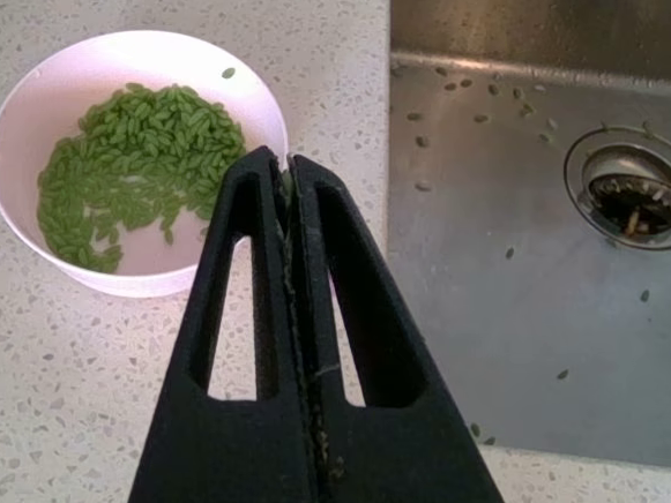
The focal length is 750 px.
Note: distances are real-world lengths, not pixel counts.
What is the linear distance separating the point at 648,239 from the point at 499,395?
0.624 ft

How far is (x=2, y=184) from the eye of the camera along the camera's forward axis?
0.283 meters

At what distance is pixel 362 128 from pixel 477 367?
25.3 cm

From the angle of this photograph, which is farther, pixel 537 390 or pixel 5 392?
pixel 537 390

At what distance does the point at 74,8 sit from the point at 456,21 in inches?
13.62

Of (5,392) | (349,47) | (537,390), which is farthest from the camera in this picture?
(537,390)

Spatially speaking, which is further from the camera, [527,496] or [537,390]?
[537,390]

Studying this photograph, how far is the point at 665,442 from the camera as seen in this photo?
1.848 feet

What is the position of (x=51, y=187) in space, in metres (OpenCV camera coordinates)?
(-0.124, -0.028, 0.308)

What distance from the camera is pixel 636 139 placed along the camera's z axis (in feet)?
2.214

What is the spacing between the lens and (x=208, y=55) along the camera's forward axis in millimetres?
313

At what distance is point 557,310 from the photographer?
23.44 inches

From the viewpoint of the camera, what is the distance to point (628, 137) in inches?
26.56

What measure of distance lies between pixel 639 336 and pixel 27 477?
1.541 feet

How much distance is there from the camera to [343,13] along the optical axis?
0.404 meters

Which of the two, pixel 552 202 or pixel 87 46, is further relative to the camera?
pixel 552 202

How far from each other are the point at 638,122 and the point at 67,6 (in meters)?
0.504

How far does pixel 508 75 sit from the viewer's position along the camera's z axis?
2.209 feet

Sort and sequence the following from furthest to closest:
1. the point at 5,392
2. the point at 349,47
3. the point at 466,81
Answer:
the point at 466,81, the point at 349,47, the point at 5,392

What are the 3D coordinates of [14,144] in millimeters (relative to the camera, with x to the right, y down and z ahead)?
(-135, -45, 293)

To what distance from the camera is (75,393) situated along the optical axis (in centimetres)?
29.0

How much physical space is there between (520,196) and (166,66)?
386 millimetres

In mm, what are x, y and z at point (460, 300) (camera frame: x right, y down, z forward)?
(90, 36, 584)
